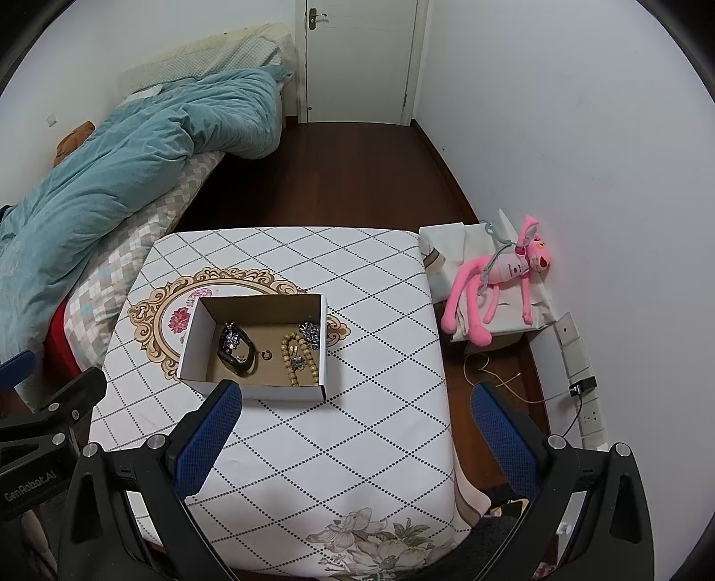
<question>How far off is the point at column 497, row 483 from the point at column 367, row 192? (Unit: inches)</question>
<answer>Estimated: 54.5 in.</answer>
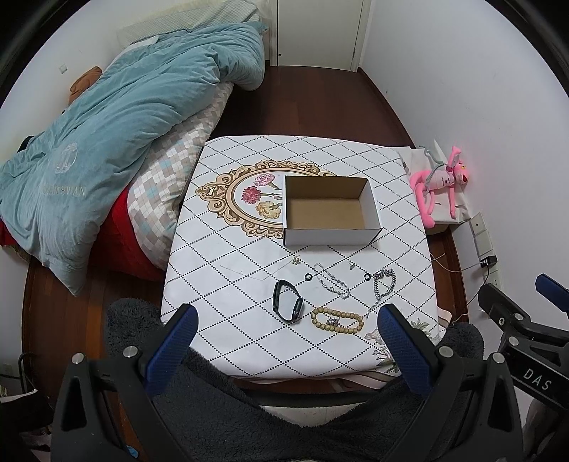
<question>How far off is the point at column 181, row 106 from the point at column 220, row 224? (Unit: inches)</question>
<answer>Estimated: 14.8 in.</answer>
